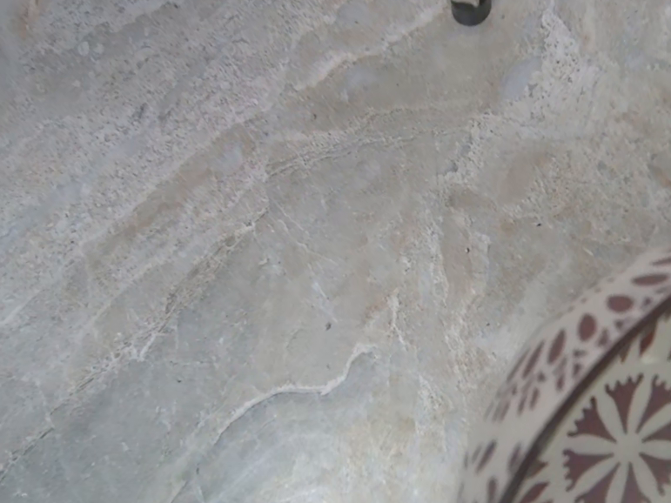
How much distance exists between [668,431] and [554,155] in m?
0.12

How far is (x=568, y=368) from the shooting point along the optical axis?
0.239ft

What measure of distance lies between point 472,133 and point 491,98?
0.01 meters

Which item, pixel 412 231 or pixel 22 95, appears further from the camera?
pixel 22 95

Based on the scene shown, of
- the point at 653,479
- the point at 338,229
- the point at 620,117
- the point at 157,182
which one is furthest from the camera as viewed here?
the point at 157,182

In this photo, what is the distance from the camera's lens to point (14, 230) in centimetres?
28.7

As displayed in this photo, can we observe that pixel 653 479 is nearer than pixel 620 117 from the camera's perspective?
Yes

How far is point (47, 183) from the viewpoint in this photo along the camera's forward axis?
28.4 cm

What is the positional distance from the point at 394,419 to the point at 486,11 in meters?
0.15

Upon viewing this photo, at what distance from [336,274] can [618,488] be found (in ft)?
0.46

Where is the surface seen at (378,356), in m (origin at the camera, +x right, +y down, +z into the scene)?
(0.018, 0.038, 0.228)

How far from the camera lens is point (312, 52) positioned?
250 millimetres

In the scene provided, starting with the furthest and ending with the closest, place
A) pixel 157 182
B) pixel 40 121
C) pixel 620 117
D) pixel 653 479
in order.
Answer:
pixel 40 121, pixel 157 182, pixel 620 117, pixel 653 479

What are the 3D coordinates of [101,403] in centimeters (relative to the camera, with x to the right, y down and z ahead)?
(-9.1, 5.7, 26.5)

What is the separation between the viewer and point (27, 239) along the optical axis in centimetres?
28.4

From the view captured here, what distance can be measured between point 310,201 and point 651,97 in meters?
0.14

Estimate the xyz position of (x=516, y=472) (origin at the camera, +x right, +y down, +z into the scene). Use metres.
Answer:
(0.023, 0.026, 0.072)

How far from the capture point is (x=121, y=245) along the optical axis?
269 mm

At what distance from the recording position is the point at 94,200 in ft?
0.91

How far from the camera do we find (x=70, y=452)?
0.27 meters

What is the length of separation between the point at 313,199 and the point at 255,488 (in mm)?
107

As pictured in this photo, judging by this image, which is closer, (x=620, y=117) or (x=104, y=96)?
(x=620, y=117)

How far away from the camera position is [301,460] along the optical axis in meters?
0.23
